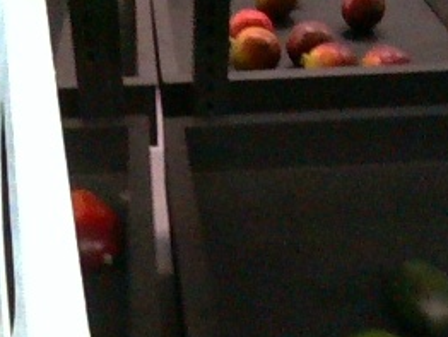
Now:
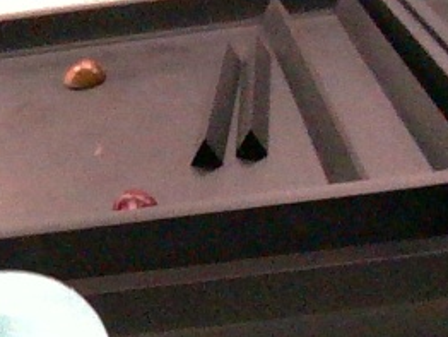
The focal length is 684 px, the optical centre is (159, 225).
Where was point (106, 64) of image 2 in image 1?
hidden
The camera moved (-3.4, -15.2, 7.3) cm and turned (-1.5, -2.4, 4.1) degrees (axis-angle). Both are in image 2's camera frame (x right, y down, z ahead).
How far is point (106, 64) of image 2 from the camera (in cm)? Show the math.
In image 1: hidden, so can't triangulate
Depth ≈ 131.5 cm
